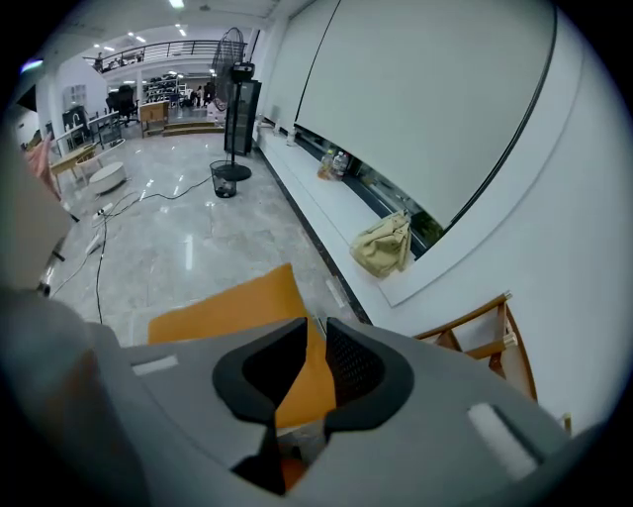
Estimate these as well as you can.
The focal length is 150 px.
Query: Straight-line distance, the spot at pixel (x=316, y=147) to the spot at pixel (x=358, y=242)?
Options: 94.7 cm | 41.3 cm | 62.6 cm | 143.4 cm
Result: 143.4 cm
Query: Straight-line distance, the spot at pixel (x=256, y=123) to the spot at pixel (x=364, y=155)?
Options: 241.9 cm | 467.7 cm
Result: 241.9 cm
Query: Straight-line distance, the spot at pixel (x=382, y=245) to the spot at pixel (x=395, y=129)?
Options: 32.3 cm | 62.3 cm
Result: 62.3 cm
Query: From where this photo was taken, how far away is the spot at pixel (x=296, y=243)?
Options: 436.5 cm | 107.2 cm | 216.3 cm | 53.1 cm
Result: 107.2 cm
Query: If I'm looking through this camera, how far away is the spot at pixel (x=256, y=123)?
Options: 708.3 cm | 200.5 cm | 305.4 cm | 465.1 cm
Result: 200.5 cm
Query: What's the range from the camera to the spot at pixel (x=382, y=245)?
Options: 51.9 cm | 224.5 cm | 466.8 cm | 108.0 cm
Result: 51.9 cm
